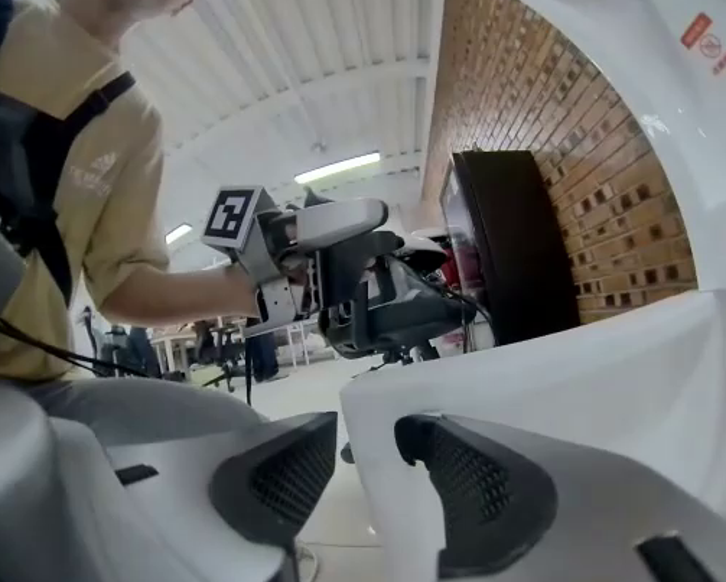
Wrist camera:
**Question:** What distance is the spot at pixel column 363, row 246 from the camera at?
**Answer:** About 0.25 metres.

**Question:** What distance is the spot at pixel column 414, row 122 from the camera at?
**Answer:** About 2.46 metres.

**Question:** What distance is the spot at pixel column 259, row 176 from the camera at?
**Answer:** About 3.03 metres.

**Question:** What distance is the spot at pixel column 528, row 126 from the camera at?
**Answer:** About 0.70 metres.

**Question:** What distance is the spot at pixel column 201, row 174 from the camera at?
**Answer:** About 2.61 metres.

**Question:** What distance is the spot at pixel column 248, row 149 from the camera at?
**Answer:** About 2.48 metres.

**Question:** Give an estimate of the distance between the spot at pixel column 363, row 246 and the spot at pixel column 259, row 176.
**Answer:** Around 3.62 metres.

